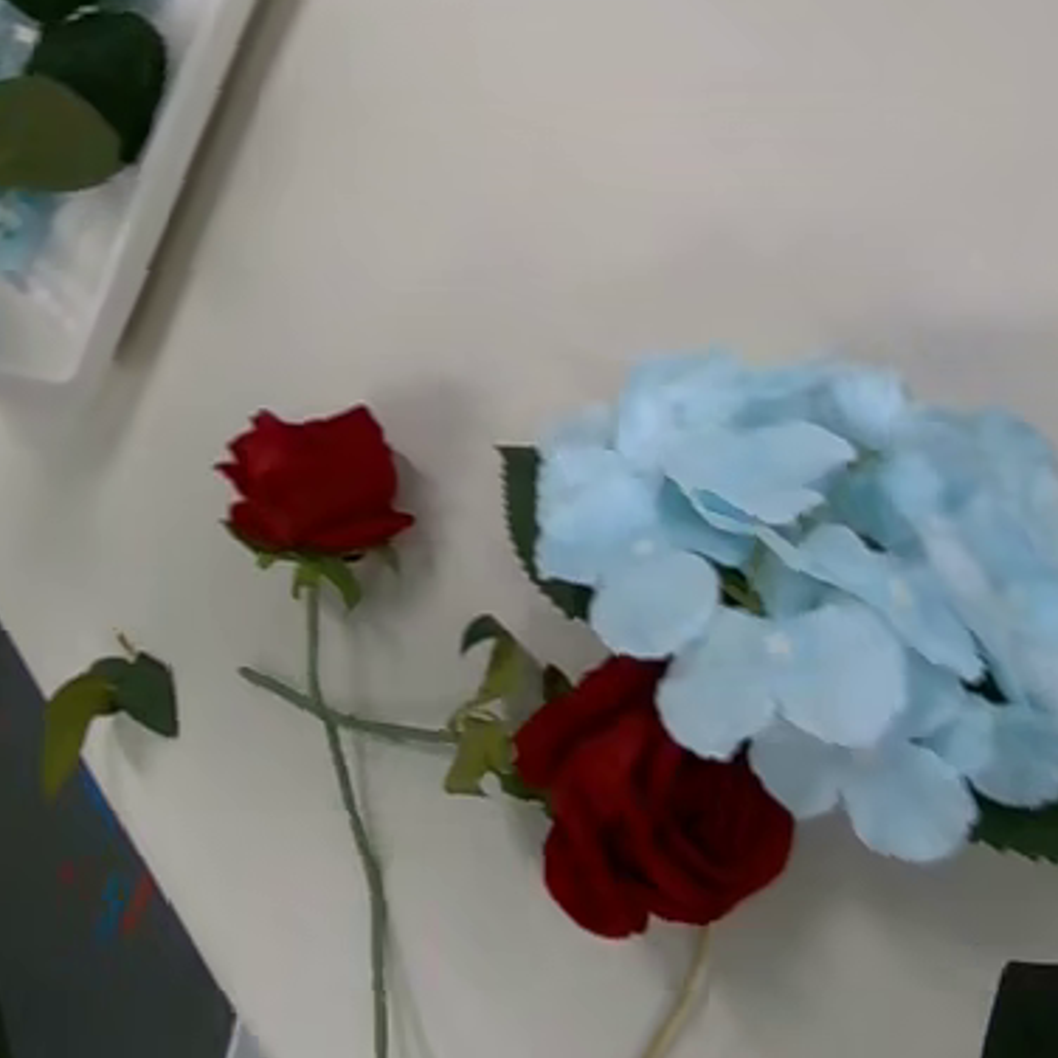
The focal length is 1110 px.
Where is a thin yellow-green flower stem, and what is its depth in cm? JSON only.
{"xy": [378, 910], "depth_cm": 47.5}
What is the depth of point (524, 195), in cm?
48.1
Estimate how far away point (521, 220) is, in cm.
48.1
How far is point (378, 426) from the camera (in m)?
0.486
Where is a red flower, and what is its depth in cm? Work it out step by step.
Pixel: (631, 823)
Edges: (549, 702), (719, 916)
Apparent span = sqrt((719 - 549)**2 + (916 - 702)**2) = 273 px
True span ~ 7.9 cm
Distance = focal length * true span / apparent span = 1110 * 7.9 / 273 = 32.1 cm
